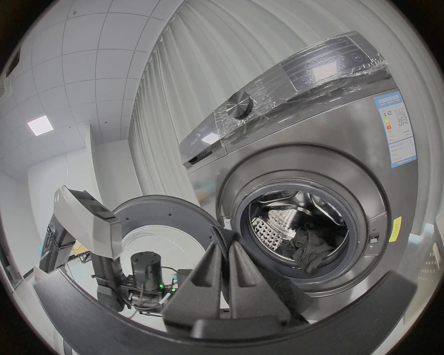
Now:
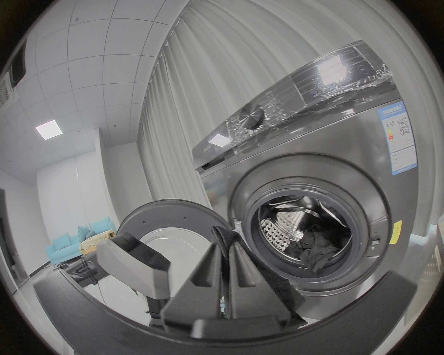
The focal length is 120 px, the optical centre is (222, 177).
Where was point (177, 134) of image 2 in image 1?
[169, 131]
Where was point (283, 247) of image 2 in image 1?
[275, 246]
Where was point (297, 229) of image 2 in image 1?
[290, 227]
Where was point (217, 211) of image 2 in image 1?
[205, 208]
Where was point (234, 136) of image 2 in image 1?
[222, 128]
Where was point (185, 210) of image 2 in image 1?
[170, 207]
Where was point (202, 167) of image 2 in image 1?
[190, 162]
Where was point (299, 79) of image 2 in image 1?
[290, 67]
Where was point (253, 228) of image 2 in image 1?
[242, 226]
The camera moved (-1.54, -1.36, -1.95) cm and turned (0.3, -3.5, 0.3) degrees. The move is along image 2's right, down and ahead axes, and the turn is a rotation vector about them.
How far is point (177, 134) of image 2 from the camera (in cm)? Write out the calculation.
Match in image 1: (169, 131)
Lens distortion: too large to triangulate
Estimated depth ≈ 131.5 cm
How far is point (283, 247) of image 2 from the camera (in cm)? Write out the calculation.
Match in image 1: (275, 246)
Lens distortion: too large to triangulate
Estimated depth ≈ 49.7 cm
